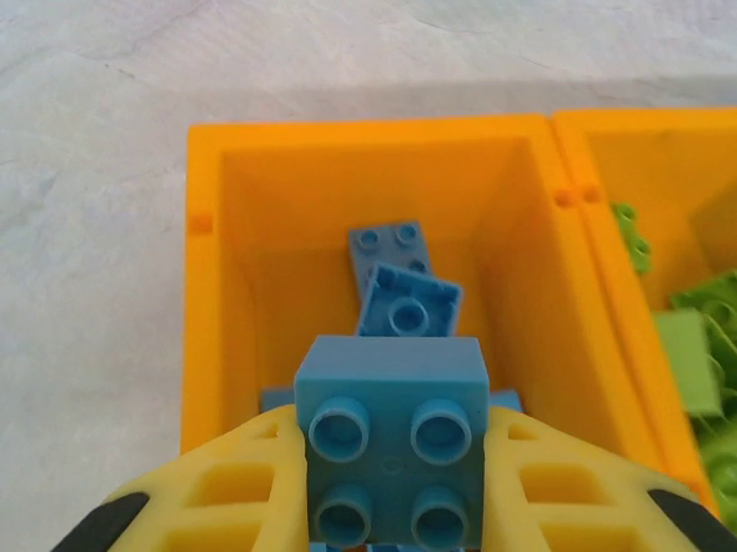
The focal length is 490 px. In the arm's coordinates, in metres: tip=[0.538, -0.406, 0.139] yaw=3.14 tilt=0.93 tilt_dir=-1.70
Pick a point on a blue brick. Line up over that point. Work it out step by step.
Blue brick: pixel (392, 409)
Spot straight below the gripper: (396, 439)
Gap right in the picture ≈ -0.004 m
Gap up in the picture ≈ 0.002 m
Picture right, in the arm's axes = (cos(yaw), sin(yaw)) = (cos(3.14), sin(3.14)) = (-1.000, 0.002)
Picture up, in the arm's axes = (-sin(yaw), cos(yaw)) = (-0.002, -1.000)
Move = gap right * picture right + gap up * picture up = -0.004 * (-1.000, 0.002) + 0.002 * (-0.002, -1.000) = (0.004, -0.002) m
Target = tip + move = (0.538, -0.406) + (0.004, -0.002) = (0.542, -0.408) m
Distance to move = sqrt(0.004^2 + (-0.002)^2) = 0.004 m
Lined up to begin with (within 0.02 m)? 0.004 < 0.02, so yes
